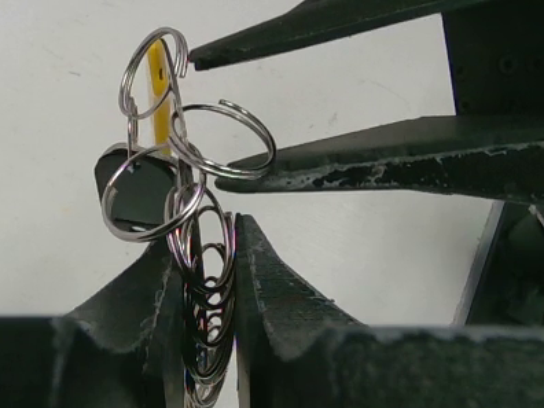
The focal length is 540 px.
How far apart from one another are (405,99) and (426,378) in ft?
1.819

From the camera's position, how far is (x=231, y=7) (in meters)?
0.585

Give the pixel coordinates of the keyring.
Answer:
[210, 286]

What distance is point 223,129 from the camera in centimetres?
51.3

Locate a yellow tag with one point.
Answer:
(155, 81)

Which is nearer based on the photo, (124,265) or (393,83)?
(124,265)

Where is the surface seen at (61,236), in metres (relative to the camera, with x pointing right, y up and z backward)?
(-0.178, -0.028, -0.444)

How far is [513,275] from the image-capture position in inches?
19.04

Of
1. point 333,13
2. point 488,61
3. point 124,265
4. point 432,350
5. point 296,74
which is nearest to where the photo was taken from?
point 432,350

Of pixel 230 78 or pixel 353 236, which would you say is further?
pixel 230 78

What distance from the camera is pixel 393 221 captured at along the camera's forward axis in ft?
1.634

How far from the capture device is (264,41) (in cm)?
11.0

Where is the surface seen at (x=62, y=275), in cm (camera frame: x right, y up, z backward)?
(-17.1, -5.8, -43.0)

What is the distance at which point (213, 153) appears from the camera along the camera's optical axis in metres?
0.499

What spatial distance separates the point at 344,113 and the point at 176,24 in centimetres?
20.4

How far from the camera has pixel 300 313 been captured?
0.269ft

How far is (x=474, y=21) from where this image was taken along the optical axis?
0.145 m

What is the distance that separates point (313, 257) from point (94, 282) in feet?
0.606

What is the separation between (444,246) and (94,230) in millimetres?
306
